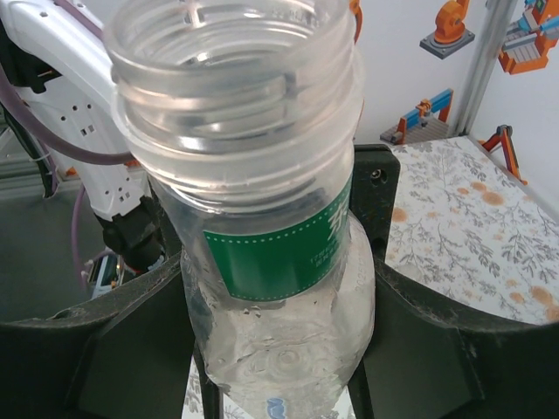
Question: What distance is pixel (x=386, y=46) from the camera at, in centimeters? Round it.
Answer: about 74 centimeters

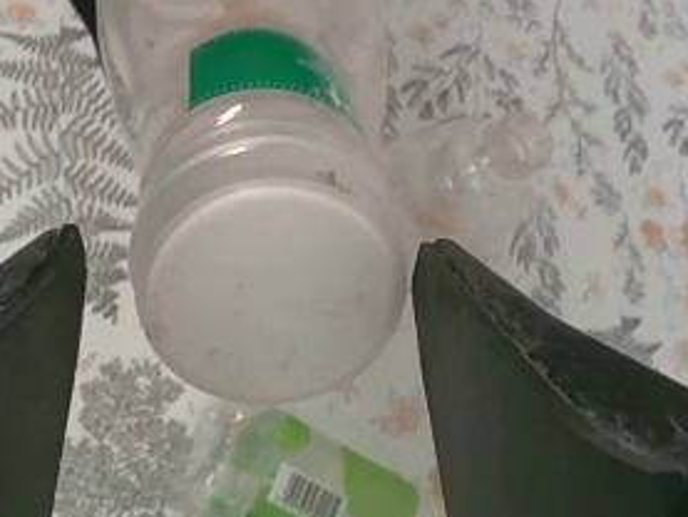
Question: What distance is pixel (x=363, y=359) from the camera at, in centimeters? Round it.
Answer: about 15 centimeters

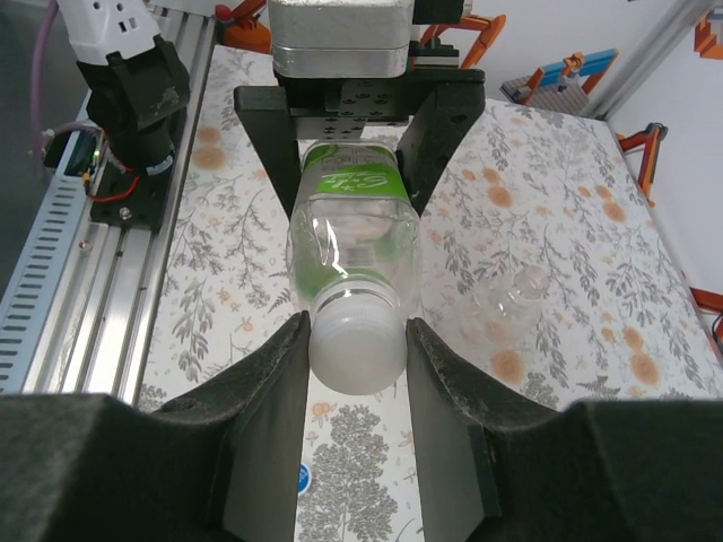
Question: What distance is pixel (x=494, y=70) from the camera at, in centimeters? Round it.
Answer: about 81 centimeters

